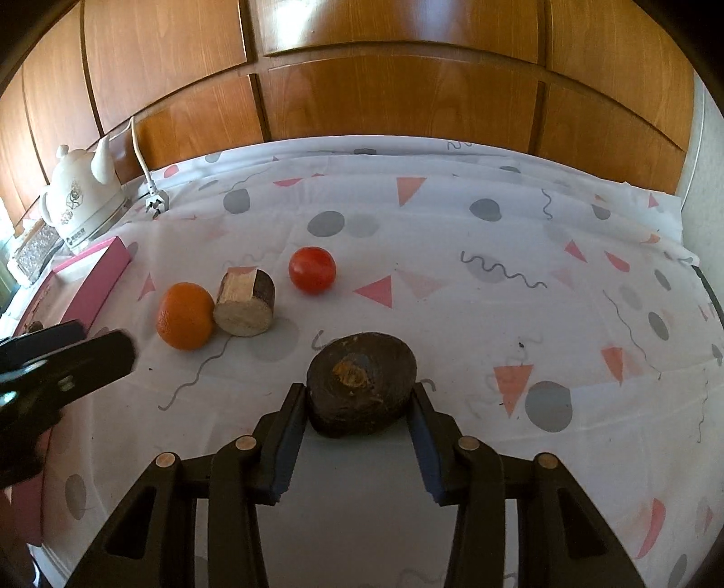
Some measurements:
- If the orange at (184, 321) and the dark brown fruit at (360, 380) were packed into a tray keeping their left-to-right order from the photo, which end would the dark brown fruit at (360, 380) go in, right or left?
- Right.
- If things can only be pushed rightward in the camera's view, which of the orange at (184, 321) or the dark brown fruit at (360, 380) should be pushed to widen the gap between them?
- The dark brown fruit.
